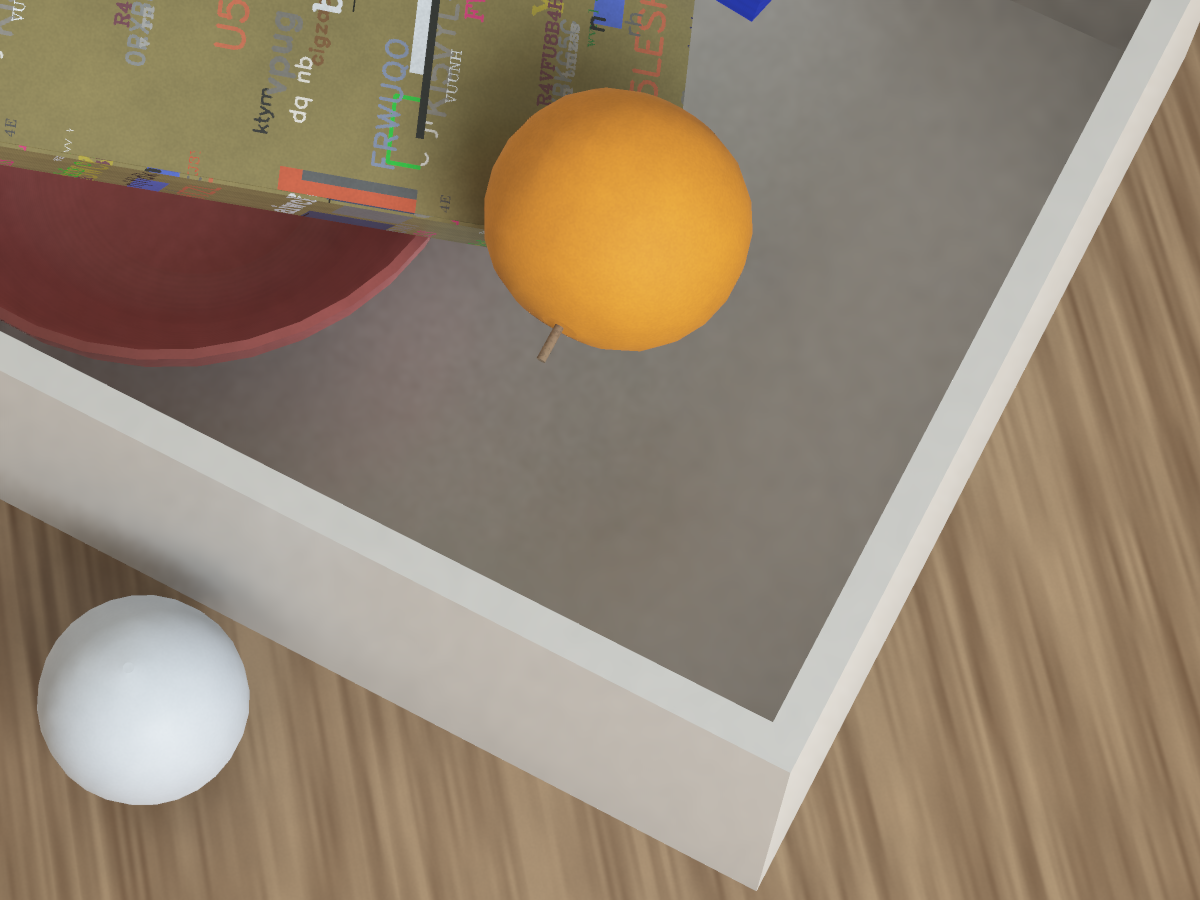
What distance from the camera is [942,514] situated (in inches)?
29.49

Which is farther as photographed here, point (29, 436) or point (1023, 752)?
point (1023, 752)

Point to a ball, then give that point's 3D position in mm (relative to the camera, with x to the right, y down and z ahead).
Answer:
(143, 700), at (-119, 65, 710)

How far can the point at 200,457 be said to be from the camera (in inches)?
26.23

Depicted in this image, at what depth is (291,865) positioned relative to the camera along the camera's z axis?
75.0cm

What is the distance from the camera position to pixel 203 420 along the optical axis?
797mm

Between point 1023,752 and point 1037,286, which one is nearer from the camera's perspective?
point 1037,286

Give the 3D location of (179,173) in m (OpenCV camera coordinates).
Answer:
(-0.109, -0.071, 0.703)

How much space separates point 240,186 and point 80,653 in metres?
0.130

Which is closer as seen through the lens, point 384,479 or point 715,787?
point 715,787

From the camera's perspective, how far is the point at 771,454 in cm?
79.5

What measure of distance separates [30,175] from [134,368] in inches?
2.72

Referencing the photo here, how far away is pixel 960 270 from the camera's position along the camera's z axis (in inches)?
32.24

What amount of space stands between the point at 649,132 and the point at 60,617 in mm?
231

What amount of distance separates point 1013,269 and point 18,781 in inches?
12.13

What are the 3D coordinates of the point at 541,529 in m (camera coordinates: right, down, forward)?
(-0.017, 0.023, 0.785)

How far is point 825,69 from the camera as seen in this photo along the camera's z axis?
0.845 metres

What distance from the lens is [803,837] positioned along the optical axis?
29.71 inches
